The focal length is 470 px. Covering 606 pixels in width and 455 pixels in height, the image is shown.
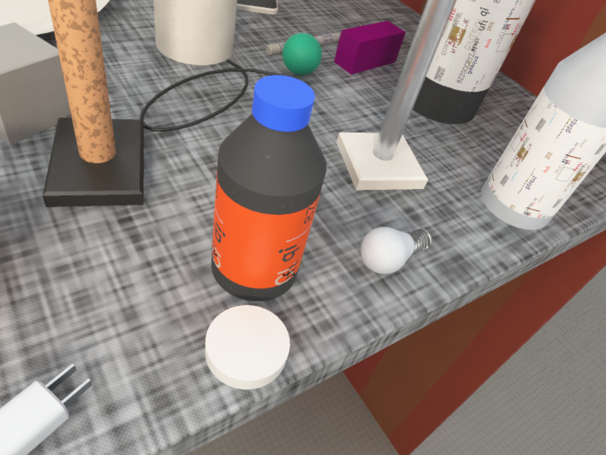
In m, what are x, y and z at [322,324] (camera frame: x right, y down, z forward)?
(0.013, 0.064, 0.310)

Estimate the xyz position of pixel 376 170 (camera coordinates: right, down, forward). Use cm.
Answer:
(6.3, -4.9, 40.8)

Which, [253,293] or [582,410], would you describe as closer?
[253,293]

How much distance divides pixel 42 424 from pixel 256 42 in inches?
18.07

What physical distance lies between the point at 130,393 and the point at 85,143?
0.596 ft

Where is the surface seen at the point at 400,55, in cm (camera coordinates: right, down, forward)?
(12.4, -21.8, 60.3)

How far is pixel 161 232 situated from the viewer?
33.8cm

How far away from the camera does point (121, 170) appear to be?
1.154 feet

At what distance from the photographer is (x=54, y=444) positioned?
0.235 m

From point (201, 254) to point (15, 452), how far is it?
0.155 m

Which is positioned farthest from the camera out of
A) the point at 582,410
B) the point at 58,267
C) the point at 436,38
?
the point at 582,410

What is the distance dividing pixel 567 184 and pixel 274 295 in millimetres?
249

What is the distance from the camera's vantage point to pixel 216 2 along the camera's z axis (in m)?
0.460

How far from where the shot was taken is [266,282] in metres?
0.298

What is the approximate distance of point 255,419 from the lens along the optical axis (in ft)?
3.667

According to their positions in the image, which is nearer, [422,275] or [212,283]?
[212,283]

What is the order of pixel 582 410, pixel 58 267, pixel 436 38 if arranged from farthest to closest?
pixel 582 410, pixel 436 38, pixel 58 267

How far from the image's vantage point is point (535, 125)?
365 millimetres

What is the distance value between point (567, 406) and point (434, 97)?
3.841ft

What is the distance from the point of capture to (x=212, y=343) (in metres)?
0.275

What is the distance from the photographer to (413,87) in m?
0.367

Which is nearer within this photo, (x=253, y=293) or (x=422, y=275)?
(x=253, y=293)

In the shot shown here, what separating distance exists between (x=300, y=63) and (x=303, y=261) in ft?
0.817
